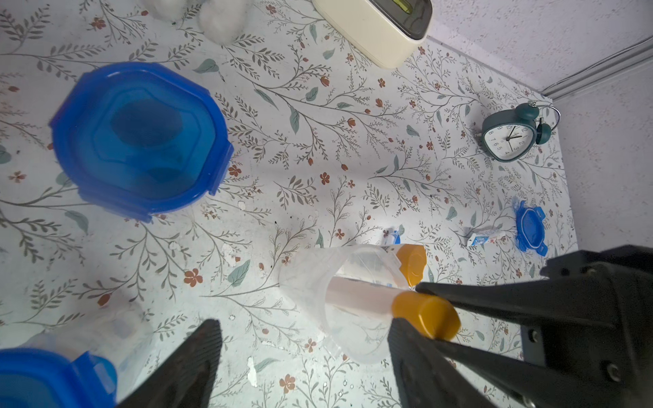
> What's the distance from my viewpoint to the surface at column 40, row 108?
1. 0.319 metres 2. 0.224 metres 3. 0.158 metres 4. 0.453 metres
2
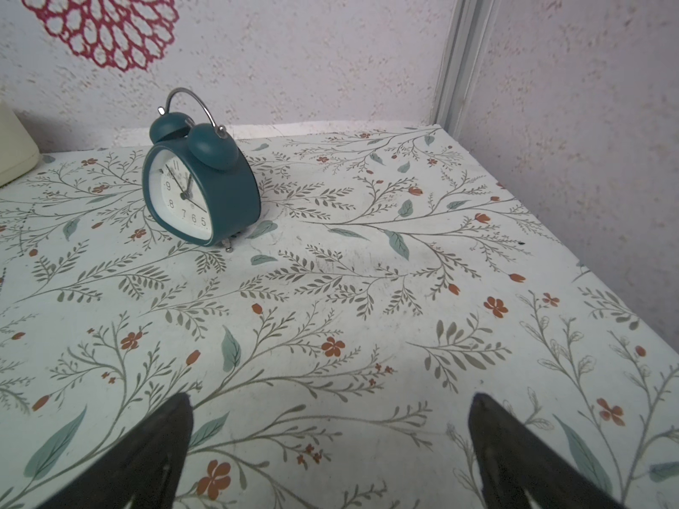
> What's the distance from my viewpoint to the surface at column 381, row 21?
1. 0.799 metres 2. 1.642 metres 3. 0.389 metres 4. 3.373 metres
3
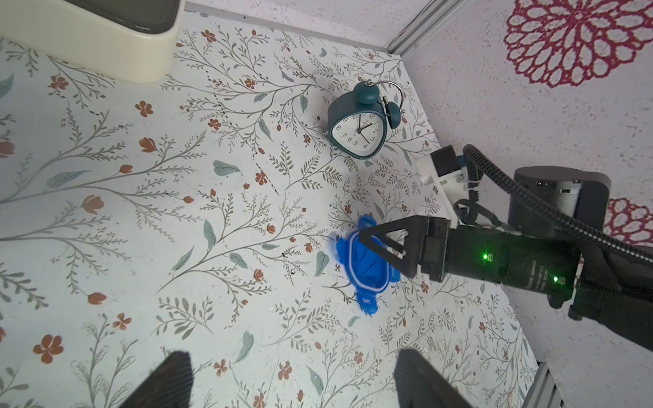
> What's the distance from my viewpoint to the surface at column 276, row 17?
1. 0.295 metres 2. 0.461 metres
2
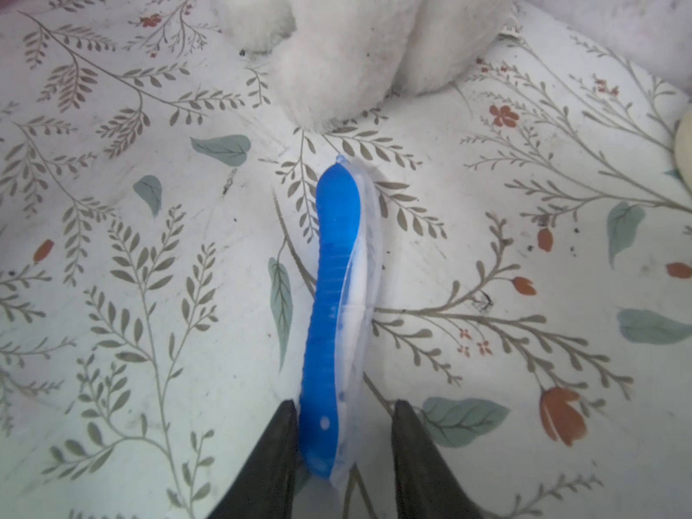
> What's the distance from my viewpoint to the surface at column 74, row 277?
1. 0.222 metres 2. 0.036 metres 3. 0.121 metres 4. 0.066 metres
3
